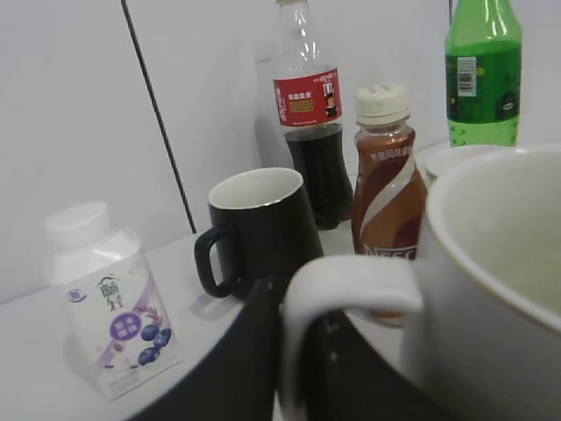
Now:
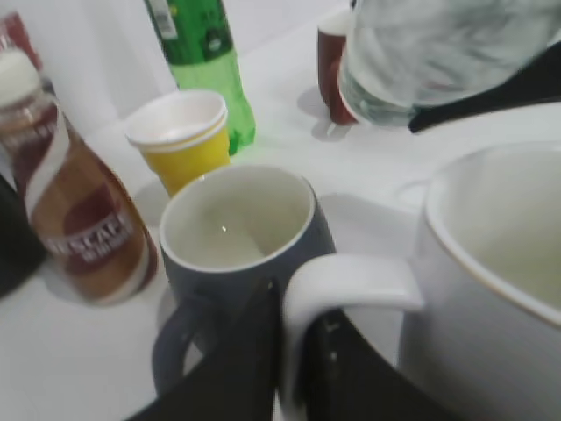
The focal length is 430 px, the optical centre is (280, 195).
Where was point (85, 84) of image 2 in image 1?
[343, 137]
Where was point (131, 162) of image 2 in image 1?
hidden
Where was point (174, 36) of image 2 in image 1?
[472, 95]
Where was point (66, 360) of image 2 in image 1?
hidden
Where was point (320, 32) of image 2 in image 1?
out of view
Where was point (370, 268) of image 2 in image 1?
moved
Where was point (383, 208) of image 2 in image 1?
out of view
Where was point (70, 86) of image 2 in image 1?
hidden
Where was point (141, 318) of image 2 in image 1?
hidden
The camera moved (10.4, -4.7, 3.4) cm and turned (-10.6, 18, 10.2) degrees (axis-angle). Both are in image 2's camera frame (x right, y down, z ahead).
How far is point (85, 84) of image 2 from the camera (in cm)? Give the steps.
In image 1: (343, 137)
Lens distortion: small
With the camera's turn undone = (343, 137) rotated by (10.6, -18, -10.2) degrees = (187, 53)
Parallax in x = 187 - 85 = 102 px
Pixels from centre = 187 - 280 = -93 px
Depth = (focal length × move right - pixels from centre × move ahead) / parallax = (430 × 10.4 - (-93) × 3.4) / 102 = (4472 - (-316.2)) / 102 = 4788.2 / 102 = 46.9 cm
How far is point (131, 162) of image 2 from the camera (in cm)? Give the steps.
In image 1: hidden, so can't triangulate
Estimated depth ≈ 42.9 cm
